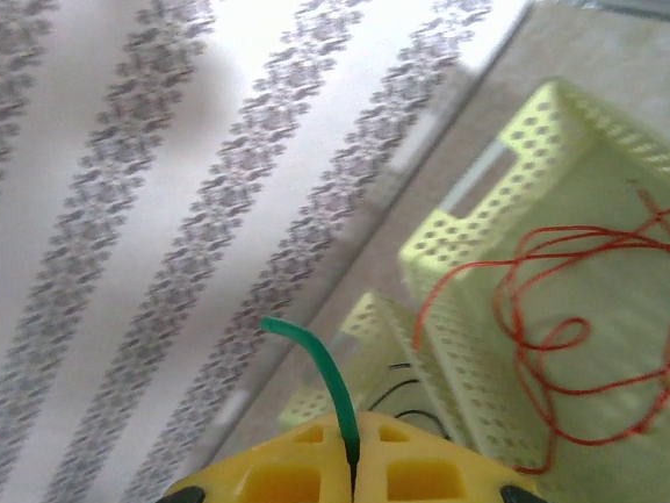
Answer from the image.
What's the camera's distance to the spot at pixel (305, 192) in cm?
62.7cm
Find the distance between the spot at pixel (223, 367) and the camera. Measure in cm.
76.9cm
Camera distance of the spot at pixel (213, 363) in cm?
75.9cm
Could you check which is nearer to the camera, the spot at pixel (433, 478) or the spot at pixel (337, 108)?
the spot at pixel (433, 478)
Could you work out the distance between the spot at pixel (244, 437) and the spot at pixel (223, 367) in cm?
12.7cm
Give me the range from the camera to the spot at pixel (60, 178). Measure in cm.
54.5cm
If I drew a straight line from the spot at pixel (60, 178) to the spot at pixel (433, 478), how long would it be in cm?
59.6cm
